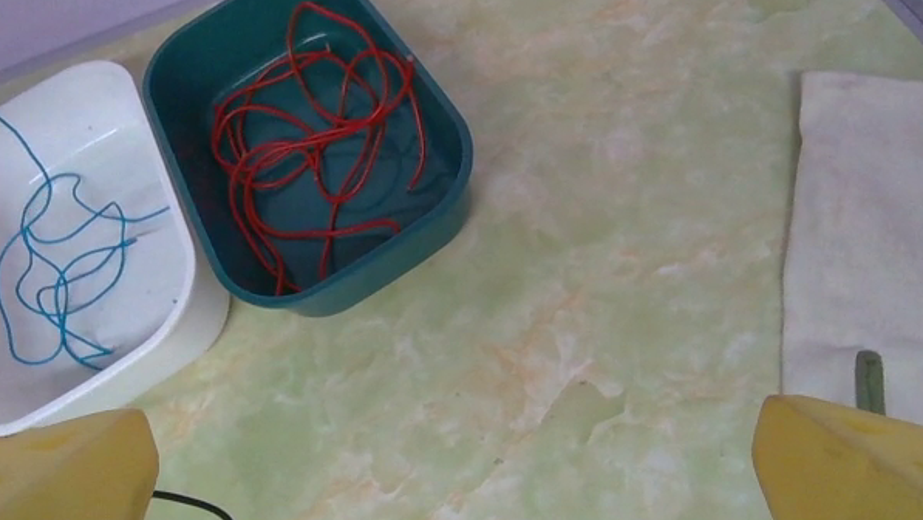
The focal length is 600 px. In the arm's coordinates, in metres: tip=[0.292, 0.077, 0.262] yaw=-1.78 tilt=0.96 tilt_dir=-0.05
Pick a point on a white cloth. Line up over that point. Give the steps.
White cloth: at (858, 262)
Where the gripper would land: (564, 497)
Offset right in the image ≈ 0.168 m
Offset up in the image ≈ 0.107 m
Image right, in the arm's axes = (cos(yaw), sin(yaw)) = (cos(-1.78), sin(-1.78)) = (-0.208, -0.978)
Image up, in the arm's axes = (-sin(yaw), cos(yaw)) = (0.978, -0.208)
Move = offset right × image right + offset up × image up = 0.168 × (-0.208, -0.978) + 0.107 × (0.978, -0.208) = (0.070, -0.187) m
Target = tip + move = (0.292, 0.077) + (0.070, -0.187) = (0.362, -0.110) m
Length of the move = √(0.070² + (-0.187)²) = 0.200 m
Lined up to begin with (within 0.02 m)? 0.200 ≥ 0.02, so no
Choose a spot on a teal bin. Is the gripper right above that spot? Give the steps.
Teal bin: at (218, 53)
Where the gripper would land: (564, 497)
Offset right in the image ≈ -0.219 m
Offset up in the image ≈ 0.304 m
Image right, in the arm's axes = (cos(yaw), sin(yaw)) = (cos(-1.78), sin(-1.78)) = (-0.208, -0.978)
Image up, in the arm's axes = (-sin(yaw), cos(yaw)) = (0.978, -0.208)
Move = offset right × image right + offset up × image up = -0.219 × (-0.208, -0.978) + 0.304 × (0.978, -0.208) = (0.343, 0.151) m
Target = tip + move = (0.292, 0.077) + (0.343, 0.151) = (0.635, 0.228) m
Length of the move = √(0.343² + 0.151²) = 0.375 m
Lined up (within 0.02 m)? 0.375 ≥ 0.02, so no
